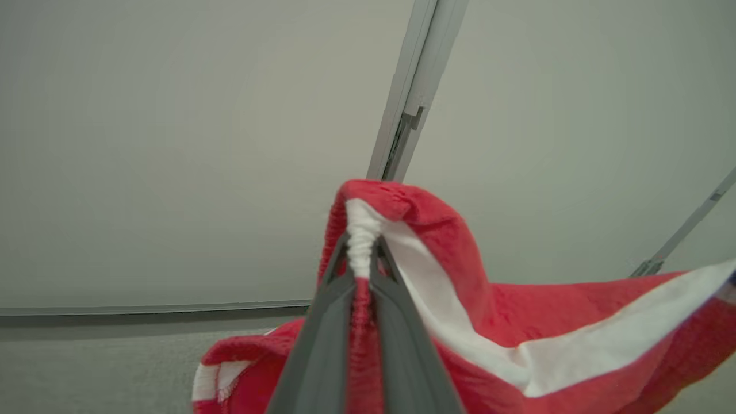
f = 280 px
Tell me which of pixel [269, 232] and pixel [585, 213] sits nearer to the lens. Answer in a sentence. That would be pixel [269, 232].
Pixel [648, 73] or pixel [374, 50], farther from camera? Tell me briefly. Probably pixel [648, 73].
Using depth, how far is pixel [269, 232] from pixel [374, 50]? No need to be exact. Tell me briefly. Approximately 33 centimetres.
